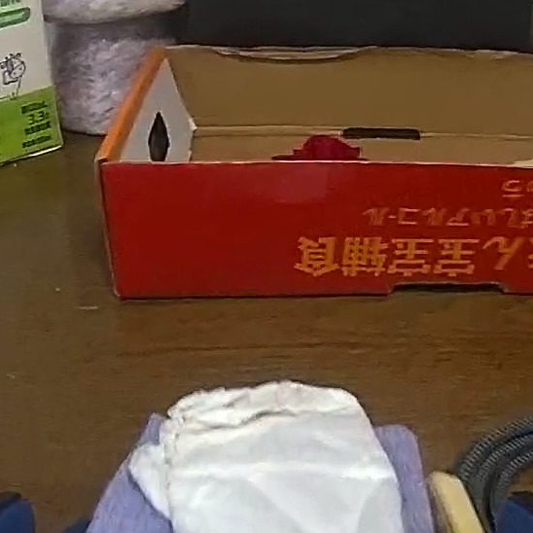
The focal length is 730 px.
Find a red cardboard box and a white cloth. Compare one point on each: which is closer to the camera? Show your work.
Red cardboard box: pixel (457, 192), depth ≈ 31.3 cm
White cloth: pixel (273, 478), depth ≈ 20.5 cm
Comparison: 20.5 < 31.3
Closer to the camera: white cloth
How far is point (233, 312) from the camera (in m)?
0.338
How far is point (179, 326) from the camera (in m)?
0.331
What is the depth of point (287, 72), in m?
0.504
